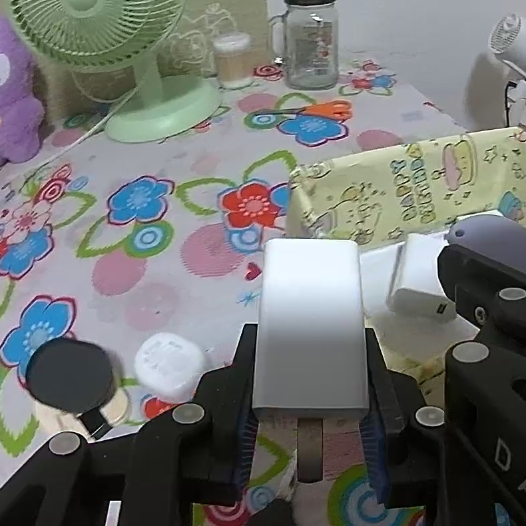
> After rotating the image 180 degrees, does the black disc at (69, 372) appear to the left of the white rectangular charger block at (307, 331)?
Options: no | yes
no
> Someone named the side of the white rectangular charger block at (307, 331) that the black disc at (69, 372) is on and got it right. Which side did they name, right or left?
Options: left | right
left
